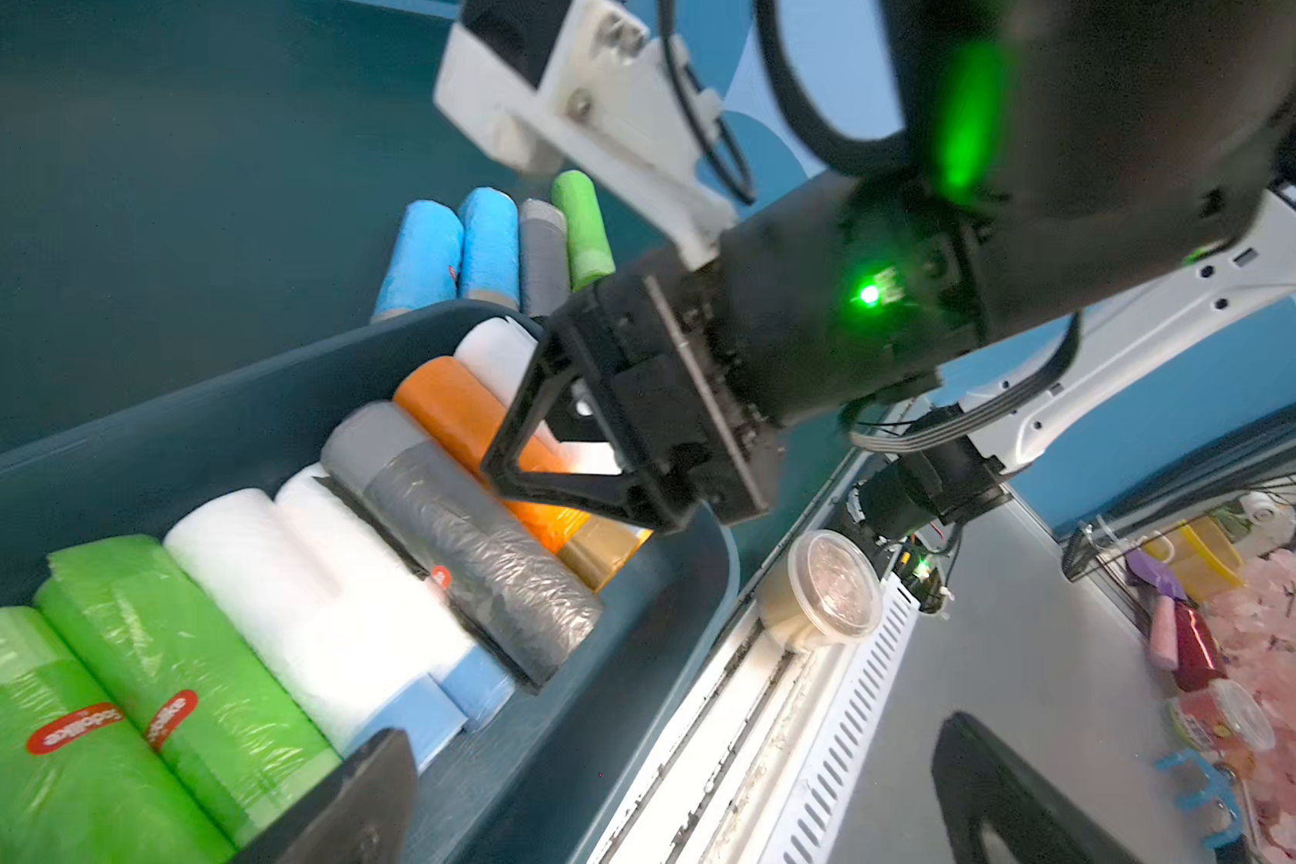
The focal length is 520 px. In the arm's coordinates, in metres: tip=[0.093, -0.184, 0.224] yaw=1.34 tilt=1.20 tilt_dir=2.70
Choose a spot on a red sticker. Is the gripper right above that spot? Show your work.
Red sticker: pixel (177, 708)
Spot straight below the gripper: (443, 818)
Offset right in the picture ≈ -0.108 m
Offset up in the picture ≈ 0.024 m
Picture right, in the arm's axes = (cos(yaw), sin(yaw)) = (cos(1.34), sin(1.34)) = (0.229, 0.973)
Picture up, in the arm's axes = (-sin(yaw), cos(yaw)) = (-0.973, 0.229)
Move = offset right · picture right + offset up · picture up = -0.108 · (0.229, 0.973) + 0.024 · (-0.973, 0.229) = (-0.048, -0.100) m
New position = tip + move = (0.093, -0.184) + (-0.048, -0.100) = (0.045, -0.284) m
Distance to move = √((-0.048)² + (-0.100)²) = 0.111 m
Lined up (within 0.02 m)? 0.111 ≥ 0.02, so no
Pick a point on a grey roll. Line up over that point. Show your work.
Grey roll: pixel (510, 587)
Spot straight below the gripper: (443, 818)
Offset right in the picture ≈ -0.005 m (as if seen from straight overhead; perspective puts the point's pixel right of the landing spot)
Offset up in the picture ≈ 0.075 m
Picture right, in the arm's axes = (cos(yaw), sin(yaw)) = (cos(1.34), sin(1.34)) = (0.229, 0.973)
Picture up, in the arm's axes = (-sin(yaw), cos(yaw)) = (-0.973, 0.229)
Move = offset right · picture right + offset up · picture up = -0.005 · (0.229, 0.973) + 0.075 · (-0.973, 0.229) = (-0.074, 0.012) m
New position = tip + move = (0.093, -0.184) + (-0.074, 0.012) = (0.019, -0.172) m
Distance to move = √((-0.074)² + 0.012²) = 0.075 m
Lined up to begin with (within 0.02 m)? 0.075 ≥ 0.02, so no
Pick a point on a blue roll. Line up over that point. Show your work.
Blue roll: pixel (489, 213)
Spot straight below the gripper: (443, 818)
Offset right in the picture ≈ -0.070 m (as if seen from straight overhead; perspective puts the point's pixel right of the landing spot)
Offset up in the picture ≈ 0.372 m
Picture right, in the arm's axes = (cos(yaw), sin(yaw)) = (cos(1.34), sin(1.34)) = (0.229, 0.973)
Picture up, in the arm's axes = (-sin(yaw), cos(yaw)) = (-0.973, 0.229)
Move = offset right · picture right + offset up · picture up = -0.070 · (0.229, 0.973) + 0.372 · (-0.973, 0.229) = (-0.378, 0.017) m
New position = tip + move = (0.093, -0.184) + (-0.378, 0.017) = (-0.285, -0.167) m
Distance to move = √((-0.378)² + 0.017²) = 0.378 m
Lined up to begin with (within 0.02 m)? 0.378 ≥ 0.02, so no
